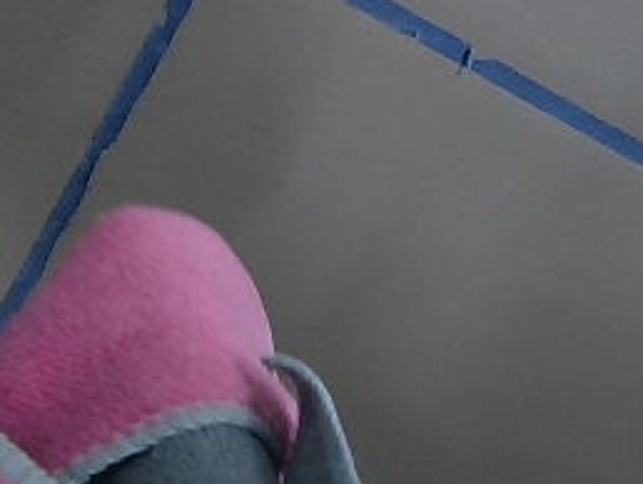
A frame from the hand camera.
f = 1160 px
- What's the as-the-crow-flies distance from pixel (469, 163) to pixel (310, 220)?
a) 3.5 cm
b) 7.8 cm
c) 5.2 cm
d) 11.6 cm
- b)
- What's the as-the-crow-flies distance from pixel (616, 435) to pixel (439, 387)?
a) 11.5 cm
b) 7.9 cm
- a)
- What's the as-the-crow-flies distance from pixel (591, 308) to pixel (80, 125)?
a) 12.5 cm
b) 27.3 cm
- b)
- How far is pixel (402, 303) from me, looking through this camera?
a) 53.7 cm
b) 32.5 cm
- a)
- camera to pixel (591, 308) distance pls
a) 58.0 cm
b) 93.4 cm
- a)
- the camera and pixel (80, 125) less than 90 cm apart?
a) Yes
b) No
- a)
